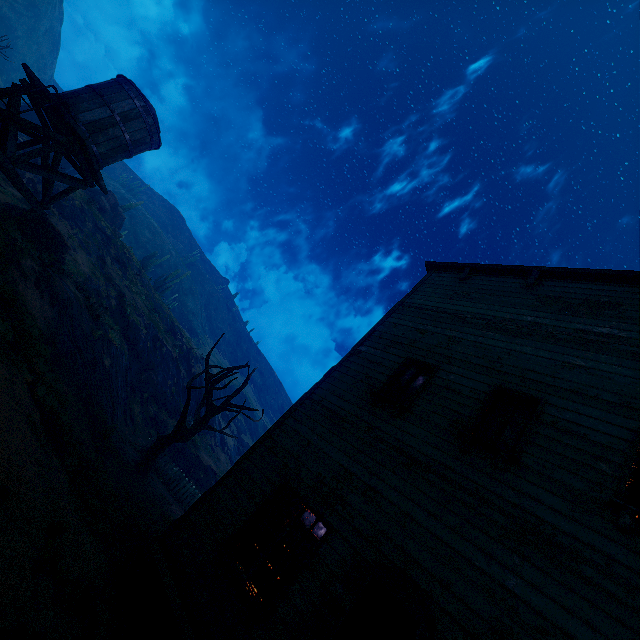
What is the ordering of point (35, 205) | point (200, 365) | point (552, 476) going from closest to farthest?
point (552, 476) → point (35, 205) → point (200, 365)

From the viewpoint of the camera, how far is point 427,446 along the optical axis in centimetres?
568

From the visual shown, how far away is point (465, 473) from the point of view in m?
5.07

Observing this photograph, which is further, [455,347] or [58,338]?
[58,338]

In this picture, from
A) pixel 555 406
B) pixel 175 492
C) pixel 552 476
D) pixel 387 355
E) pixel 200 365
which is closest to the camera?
pixel 552 476

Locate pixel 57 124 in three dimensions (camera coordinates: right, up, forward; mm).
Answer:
(-8652, 6443, 10547)

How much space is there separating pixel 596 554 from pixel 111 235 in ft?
106

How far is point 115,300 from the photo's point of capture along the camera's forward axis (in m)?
21.5

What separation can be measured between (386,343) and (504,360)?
2745 mm

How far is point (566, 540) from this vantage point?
4008 mm

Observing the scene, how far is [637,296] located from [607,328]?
1.19m

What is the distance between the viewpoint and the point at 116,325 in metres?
20.6

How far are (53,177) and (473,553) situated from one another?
15.4 metres

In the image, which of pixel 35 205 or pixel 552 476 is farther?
pixel 35 205

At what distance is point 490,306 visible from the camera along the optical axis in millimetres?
8070

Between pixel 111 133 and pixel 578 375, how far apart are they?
15.7 m

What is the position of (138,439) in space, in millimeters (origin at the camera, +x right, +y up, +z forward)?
(-10245, -6745, 18062)

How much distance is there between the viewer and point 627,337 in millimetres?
5961

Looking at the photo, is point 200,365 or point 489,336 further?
point 200,365

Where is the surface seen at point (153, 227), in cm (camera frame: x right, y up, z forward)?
(-3106, 1725, 5969)

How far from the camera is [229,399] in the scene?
585 inches

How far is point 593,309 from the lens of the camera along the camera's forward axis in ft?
22.3

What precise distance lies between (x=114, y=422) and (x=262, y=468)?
12.0 m
